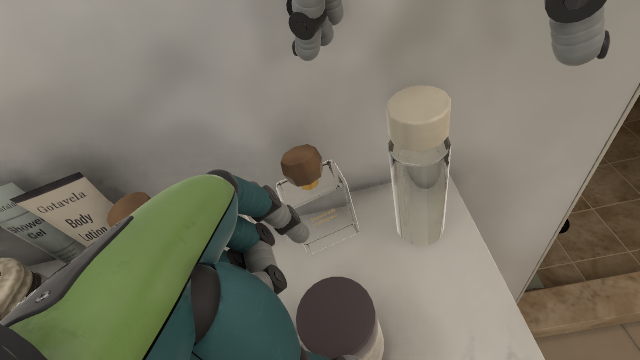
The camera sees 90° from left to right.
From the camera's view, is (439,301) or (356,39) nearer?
(356,39)

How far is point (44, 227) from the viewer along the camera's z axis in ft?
1.061

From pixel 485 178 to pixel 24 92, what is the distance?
1.506ft

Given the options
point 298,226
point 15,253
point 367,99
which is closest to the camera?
point 298,226

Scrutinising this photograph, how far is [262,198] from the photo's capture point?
0.167 metres

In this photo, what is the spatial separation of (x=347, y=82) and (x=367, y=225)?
15.1cm

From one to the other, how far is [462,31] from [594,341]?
1138mm

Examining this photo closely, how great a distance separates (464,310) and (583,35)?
22.5 centimetres

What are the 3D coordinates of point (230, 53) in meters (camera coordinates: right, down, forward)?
(-0.069, -0.097, 0.247)

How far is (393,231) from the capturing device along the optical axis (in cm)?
33.2

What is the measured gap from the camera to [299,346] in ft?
0.368

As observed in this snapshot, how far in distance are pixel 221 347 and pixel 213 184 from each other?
5.8cm

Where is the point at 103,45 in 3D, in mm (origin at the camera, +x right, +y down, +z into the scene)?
(-157, -98, 234)

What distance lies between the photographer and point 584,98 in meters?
0.314

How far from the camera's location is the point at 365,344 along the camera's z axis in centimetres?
20.2

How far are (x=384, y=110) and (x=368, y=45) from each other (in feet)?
0.218

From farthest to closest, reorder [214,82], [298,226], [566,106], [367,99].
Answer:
[566,106] > [367,99] > [214,82] > [298,226]

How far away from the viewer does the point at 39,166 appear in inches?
12.17

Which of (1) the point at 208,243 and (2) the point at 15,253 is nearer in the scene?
(1) the point at 208,243

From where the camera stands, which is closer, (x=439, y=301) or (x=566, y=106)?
(x=439, y=301)

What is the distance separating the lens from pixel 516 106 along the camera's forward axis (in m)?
0.313

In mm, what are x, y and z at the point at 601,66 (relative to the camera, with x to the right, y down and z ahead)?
(253, -102, 289)

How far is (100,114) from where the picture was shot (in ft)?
0.901
